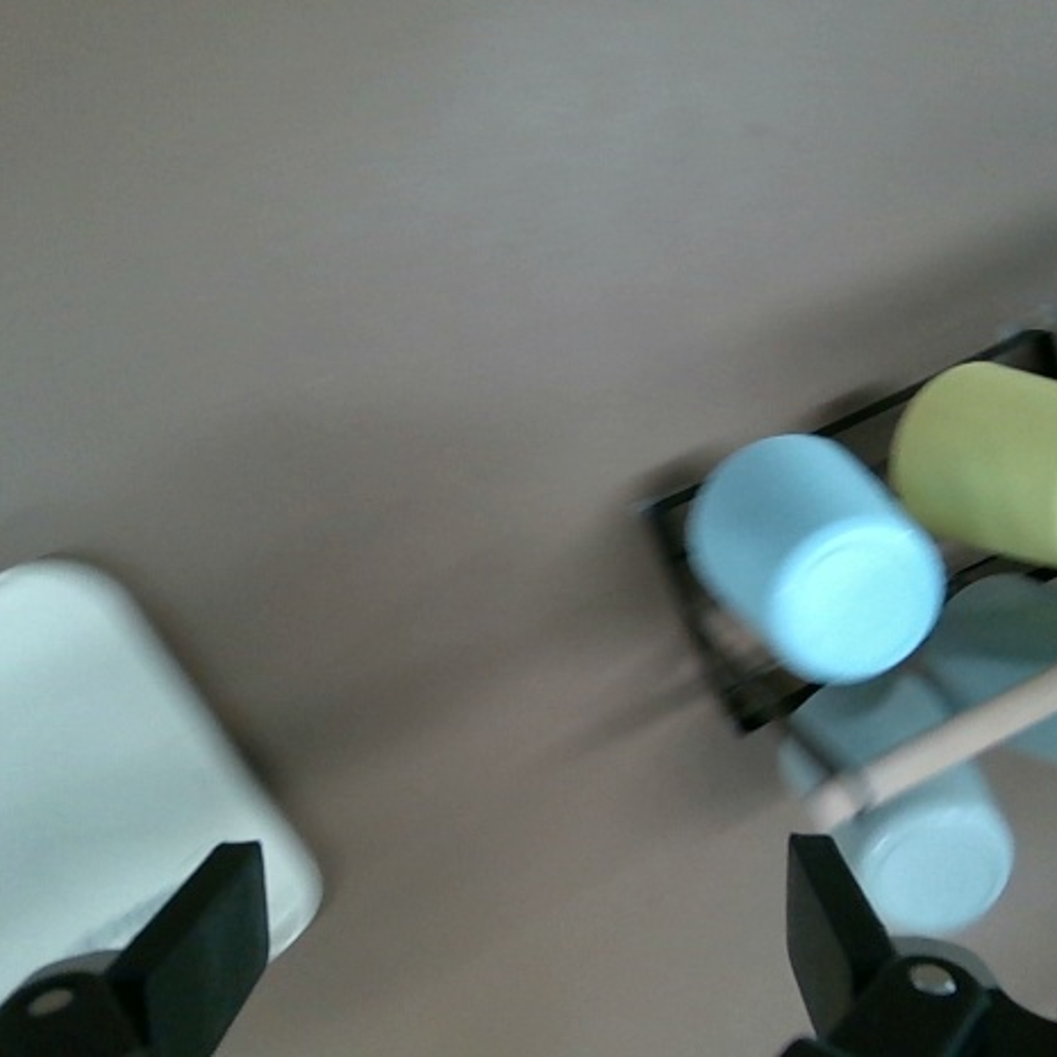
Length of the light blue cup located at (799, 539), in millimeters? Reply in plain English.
From one end to the other, the light blue cup located at (799, 539) is roughly 99 millimeters.

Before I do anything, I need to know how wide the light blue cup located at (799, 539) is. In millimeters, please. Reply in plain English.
The span of the light blue cup located at (799, 539) from edge to edge is 67 millimeters.

